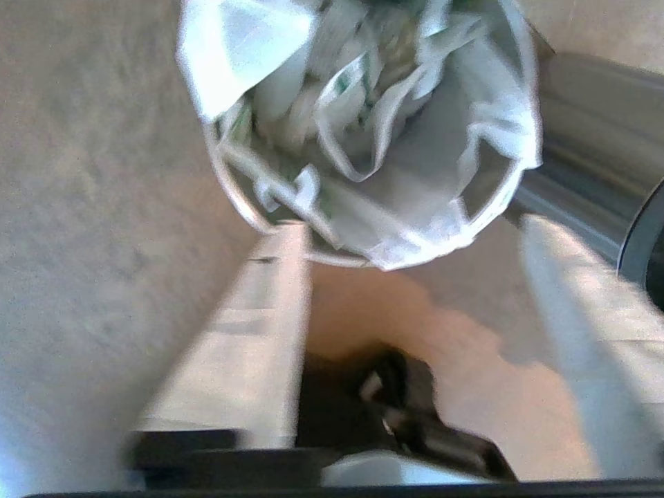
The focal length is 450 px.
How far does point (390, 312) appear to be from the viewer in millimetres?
709

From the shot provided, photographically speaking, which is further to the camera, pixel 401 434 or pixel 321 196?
pixel 401 434

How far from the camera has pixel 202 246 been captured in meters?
0.628

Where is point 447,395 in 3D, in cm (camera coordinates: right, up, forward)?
(21.3, -27.1, 80.6)

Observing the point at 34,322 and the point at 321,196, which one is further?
the point at 34,322

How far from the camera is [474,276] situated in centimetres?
69.9

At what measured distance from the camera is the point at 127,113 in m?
0.547

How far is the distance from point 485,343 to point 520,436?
0.906 ft

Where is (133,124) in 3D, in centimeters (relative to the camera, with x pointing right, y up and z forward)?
(-23.1, 14.7, 55.3)

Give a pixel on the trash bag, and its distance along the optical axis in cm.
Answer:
[375,131], 30.9 cm

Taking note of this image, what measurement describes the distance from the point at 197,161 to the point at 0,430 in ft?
1.746

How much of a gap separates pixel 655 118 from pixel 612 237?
103 mm

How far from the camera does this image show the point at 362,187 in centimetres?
32.0

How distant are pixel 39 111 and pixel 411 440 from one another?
0.577 metres

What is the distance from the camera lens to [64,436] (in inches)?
29.34

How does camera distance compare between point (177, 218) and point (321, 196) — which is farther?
point (177, 218)

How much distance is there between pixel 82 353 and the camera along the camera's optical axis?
68.1 cm

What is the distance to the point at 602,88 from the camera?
420 millimetres
